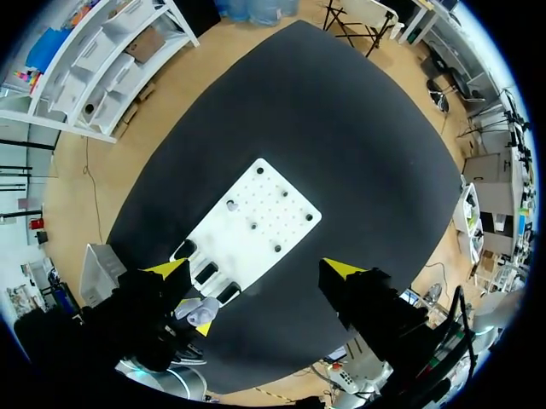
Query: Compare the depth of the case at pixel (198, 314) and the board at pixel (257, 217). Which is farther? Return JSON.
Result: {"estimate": "board"}
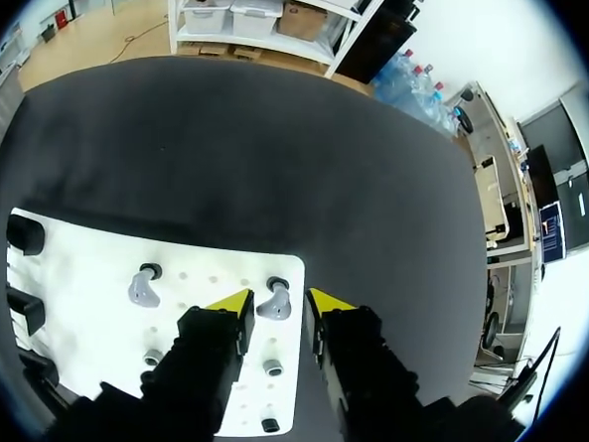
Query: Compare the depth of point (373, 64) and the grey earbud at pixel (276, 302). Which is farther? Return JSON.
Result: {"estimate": "point (373, 64)"}
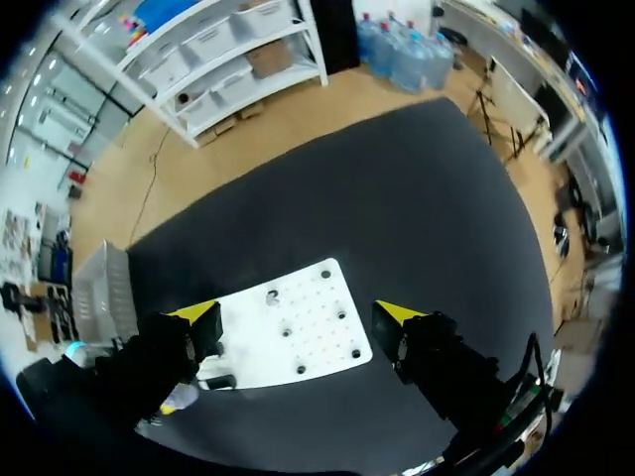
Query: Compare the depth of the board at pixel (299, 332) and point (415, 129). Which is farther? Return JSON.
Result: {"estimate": "point (415, 129)"}
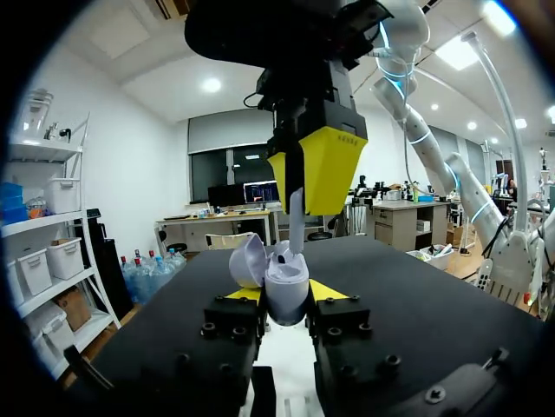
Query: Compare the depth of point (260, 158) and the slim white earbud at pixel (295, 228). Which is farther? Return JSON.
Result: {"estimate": "point (260, 158)"}
